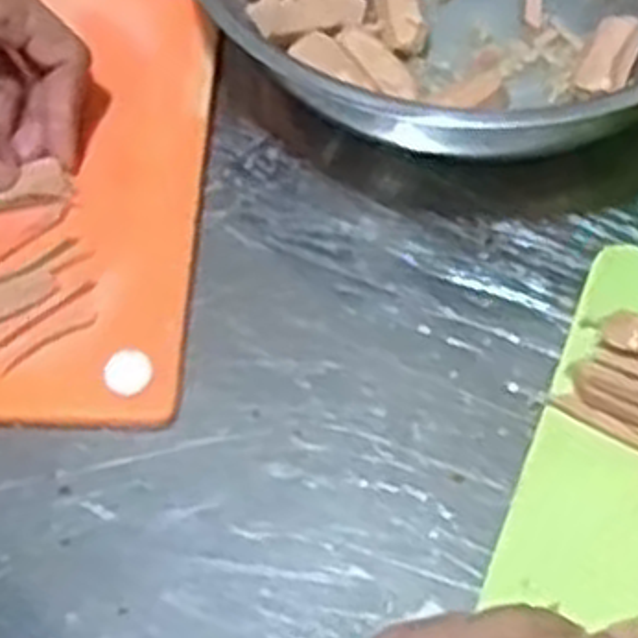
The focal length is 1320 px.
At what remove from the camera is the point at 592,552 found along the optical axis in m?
0.476

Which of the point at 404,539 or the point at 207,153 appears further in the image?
the point at 207,153

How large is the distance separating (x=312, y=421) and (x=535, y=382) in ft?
0.289

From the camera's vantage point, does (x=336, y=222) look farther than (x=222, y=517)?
Yes

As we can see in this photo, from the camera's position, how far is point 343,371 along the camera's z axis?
0.516 meters

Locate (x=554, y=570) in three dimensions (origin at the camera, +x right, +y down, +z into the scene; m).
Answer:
(0.085, 0.091, 0.474)

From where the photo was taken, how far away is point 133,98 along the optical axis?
1.866 ft

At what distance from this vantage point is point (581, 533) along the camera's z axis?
1.572 ft

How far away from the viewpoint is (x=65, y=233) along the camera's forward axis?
1.758 feet

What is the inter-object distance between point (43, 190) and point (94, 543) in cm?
14.7

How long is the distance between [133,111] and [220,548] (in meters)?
0.195

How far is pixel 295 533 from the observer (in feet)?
1.599

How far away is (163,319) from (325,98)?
0.117m

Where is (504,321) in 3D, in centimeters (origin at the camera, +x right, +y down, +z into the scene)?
(7.4, 0.1, 52.6)

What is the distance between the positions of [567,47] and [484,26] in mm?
39

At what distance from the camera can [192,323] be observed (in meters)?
0.525

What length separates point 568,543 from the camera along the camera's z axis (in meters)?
0.478

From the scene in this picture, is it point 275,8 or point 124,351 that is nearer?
point 124,351

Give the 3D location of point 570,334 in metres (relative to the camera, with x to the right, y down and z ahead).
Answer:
(0.099, 0.006, 0.513)

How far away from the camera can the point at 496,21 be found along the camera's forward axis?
591 mm

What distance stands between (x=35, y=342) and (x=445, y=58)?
0.714 feet
